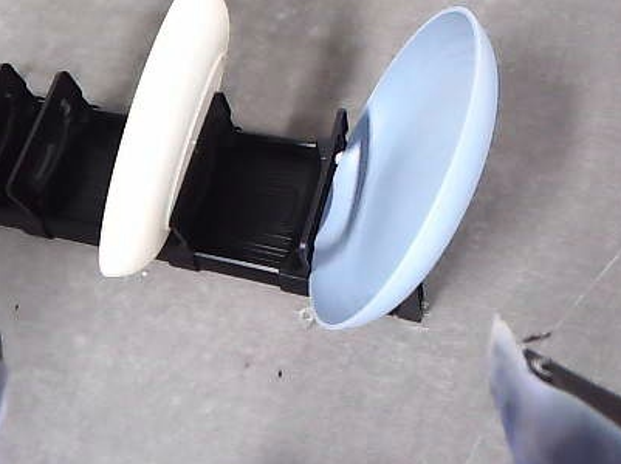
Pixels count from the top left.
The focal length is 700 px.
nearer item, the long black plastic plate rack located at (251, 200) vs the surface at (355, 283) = The surface at (355, 283).
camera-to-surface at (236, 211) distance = 522 millimeters.
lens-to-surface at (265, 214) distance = 518 millimeters.
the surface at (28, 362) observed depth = 508 millimeters.
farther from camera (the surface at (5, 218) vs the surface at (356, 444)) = The surface at (5, 218).
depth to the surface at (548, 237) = 485 millimeters.
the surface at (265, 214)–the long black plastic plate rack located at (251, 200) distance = 17 millimeters.
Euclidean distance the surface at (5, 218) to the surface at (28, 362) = 118 millimeters.
